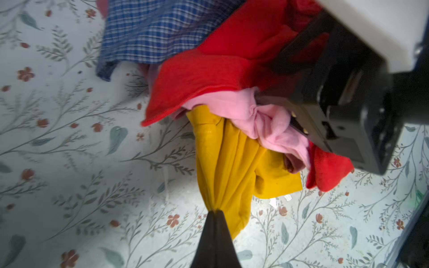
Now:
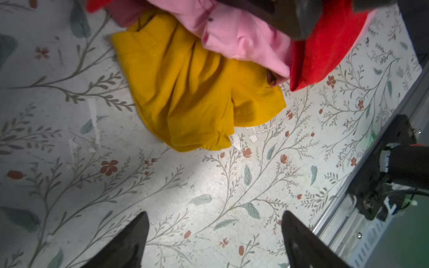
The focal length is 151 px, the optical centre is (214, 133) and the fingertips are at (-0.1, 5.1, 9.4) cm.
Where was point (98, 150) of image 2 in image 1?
[167, 206]
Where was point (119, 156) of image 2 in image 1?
[180, 211]
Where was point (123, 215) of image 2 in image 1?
[180, 263]
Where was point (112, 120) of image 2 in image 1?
[177, 182]
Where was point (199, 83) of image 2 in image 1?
[239, 166]
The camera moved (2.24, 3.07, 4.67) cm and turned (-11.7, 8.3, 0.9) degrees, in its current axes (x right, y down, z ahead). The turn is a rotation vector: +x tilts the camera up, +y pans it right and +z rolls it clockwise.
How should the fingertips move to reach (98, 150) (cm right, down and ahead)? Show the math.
Match in image 1: (167, 206)
Lens distortion: small
Corrected for the turn = (167, 206) rotated by (11.7, -8.3, -0.9) degrees = (147, 175)
Parallax in x = 147 - 98 = 49 px
Pixels from centre = 147 - 214 = -67 px
Depth = (focal length × move right - pixels from centre × move ahead) / parallax = (151 × 2.24 - (-67) × 4.67) / 49 = (338.24 - (-312.89)) / 49 = 651.13 / 49 = 13.3 cm
Right of the camera = (x - centre x) × depth / focal length = (98 - 214) × 13.3 / 151 = -10.2 cm
Down from the camera = (y - centre y) × depth / focal length = (150 - 133) × 13.3 / 151 = 1.5 cm
From the fingertips = (right, down, depth) - fingertips = (-10.2, 1.5, 13.3) - (-0.1, 5.1, 9.4) = (-10.1, -3.6, 3.9) cm
Is that point where the fingertips would close? no
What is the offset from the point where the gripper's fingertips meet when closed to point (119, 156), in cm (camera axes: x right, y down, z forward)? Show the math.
Match in image 1: (180, 211)
Lens distortion: small
Corrected for the turn = (180, 211) rotated by (11.7, -8.3, -0.9) degrees = (161, 178)
Parallax in x = 161 - 119 = 42 px
Pixels from centre = 161 - 214 = -53 px
Depth = (focal length × move right - pixels from centre × move ahead) / parallax = (151 × 2.24 - (-53) × 4.67) / 42 = (338.24 - (-247.51)) / 42 = 585.75 / 42 = 13.9 cm
Right of the camera = (x - centre x) × depth / focal length = (119 - 214) × 13.9 / 151 = -8.7 cm
Down from the camera = (y - centre y) × depth / focal length = (156 - 133) × 13.9 / 151 = 2.1 cm
From the fingertips = (right, down, depth) - fingertips = (-8.7, 2.1, 13.9) - (-0.1, 5.1, 9.4) = (-8.6, -3.0, 4.5) cm
Is that point where the fingertips would close? no
